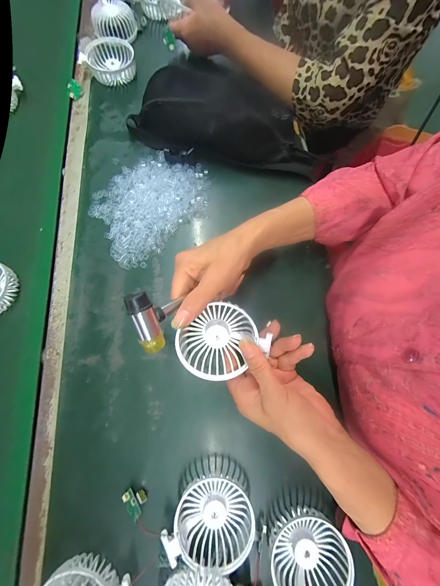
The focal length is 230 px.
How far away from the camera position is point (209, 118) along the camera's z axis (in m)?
0.345

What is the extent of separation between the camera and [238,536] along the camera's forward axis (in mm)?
266

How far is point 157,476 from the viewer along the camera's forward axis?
0.294m

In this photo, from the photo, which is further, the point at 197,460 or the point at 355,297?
the point at 197,460

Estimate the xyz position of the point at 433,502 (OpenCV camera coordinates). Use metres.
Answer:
(0.180, 0.177, 0.191)

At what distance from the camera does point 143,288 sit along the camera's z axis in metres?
0.351

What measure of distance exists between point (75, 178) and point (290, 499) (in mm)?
583

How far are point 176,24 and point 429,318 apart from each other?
0.617 meters

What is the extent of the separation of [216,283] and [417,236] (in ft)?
0.664

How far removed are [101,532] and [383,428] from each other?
347mm

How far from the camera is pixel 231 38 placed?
1.350 ft

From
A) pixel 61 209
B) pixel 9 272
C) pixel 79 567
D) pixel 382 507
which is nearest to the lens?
pixel 382 507

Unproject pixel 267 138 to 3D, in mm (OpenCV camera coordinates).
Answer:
(79, -255, 373)

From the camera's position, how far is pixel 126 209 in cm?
36.7

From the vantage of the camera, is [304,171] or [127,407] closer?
[127,407]

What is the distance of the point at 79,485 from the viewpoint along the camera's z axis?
11.41 inches

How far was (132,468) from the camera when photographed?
0.293 metres

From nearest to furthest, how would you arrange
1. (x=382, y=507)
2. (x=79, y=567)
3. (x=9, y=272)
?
(x=382, y=507)
(x=79, y=567)
(x=9, y=272)

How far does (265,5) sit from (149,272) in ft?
2.204

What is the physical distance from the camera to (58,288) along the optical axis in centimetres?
35.0

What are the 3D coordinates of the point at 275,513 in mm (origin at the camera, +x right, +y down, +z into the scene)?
(70, 280, 286)

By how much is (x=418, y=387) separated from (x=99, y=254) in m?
0.424

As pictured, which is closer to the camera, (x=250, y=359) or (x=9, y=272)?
(x=250, y=359)
